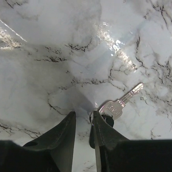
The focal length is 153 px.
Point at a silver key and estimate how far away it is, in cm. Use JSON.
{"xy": [120, 104], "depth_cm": 15.7}
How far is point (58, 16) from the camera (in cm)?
11.0
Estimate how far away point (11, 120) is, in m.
0.144
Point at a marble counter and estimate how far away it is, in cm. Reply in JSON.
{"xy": [23, 58], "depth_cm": 12.0}
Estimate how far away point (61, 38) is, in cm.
11.8
